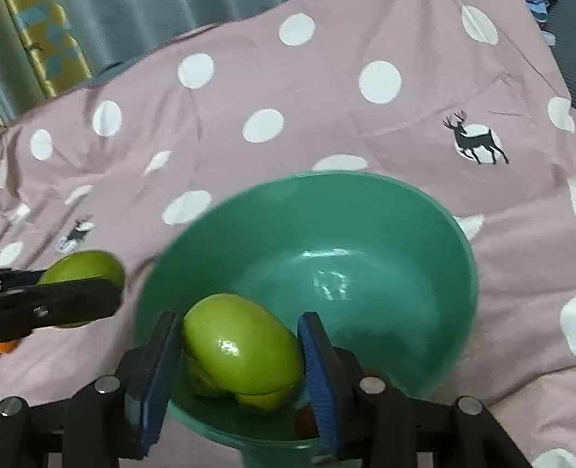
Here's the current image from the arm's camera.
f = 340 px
distance camera point (84, 5)
I need it in cm. Digits only.
=> 70.1
how about point (325, 167), is it farther than 30 centimetres from the camera
Answer yes or no.
=> Yes
Point (503, 178) is how far from the camera in cm? Digits only.
=> 33.7
Estimate how far from the lens point (75, 367) is. I need it in cm. Digits only.
=> 24.9
